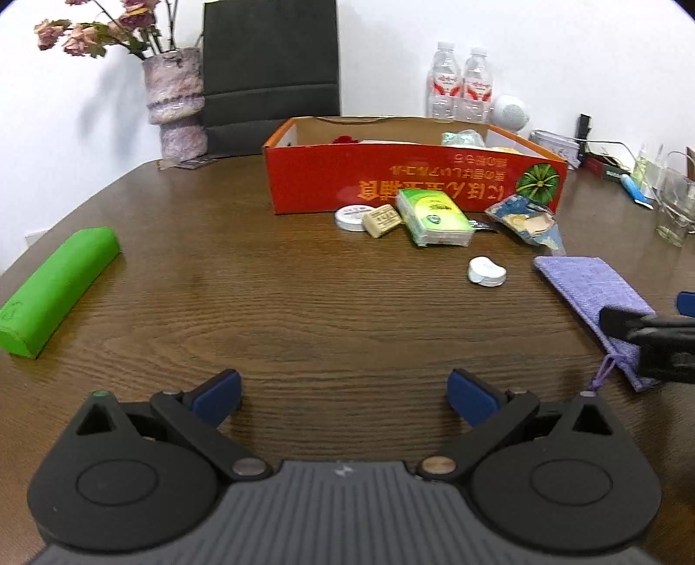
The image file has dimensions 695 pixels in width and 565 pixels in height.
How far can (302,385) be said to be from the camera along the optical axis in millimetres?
158

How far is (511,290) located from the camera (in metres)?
0.216

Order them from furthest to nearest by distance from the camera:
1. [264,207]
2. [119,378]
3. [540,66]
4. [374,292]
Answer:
[540,66] → [264,207] → [374,292] → [119,378]

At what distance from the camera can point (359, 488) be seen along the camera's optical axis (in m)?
0.055

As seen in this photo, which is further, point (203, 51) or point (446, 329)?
point (203, 51)

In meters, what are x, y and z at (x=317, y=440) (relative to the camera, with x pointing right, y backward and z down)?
(-0.013, -0.133, 0.066)

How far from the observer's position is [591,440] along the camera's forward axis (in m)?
0.053

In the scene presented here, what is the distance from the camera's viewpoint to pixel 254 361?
0.170 m

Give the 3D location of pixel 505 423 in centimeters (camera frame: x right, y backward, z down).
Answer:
(4.2, -7.3, 3.4)

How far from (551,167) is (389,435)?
12.66 inches

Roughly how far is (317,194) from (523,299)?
208mm

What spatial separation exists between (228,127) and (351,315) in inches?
19.75

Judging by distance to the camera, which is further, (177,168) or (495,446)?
(177,168)

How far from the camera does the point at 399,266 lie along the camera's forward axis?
0.789 feet

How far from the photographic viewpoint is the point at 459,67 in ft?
1.649

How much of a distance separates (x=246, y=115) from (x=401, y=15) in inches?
14.77

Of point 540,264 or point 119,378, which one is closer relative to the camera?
point 119,378

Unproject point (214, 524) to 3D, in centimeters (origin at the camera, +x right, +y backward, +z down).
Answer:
(-2.2, -4.0, 3.8)

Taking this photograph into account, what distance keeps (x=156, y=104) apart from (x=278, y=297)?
54.9 cm

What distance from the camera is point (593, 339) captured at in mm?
173

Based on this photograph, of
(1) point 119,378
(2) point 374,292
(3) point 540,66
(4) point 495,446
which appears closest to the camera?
(4) point 495,446

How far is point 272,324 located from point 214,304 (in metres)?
0.049

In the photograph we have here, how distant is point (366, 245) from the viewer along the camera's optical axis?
26.5 centimetres
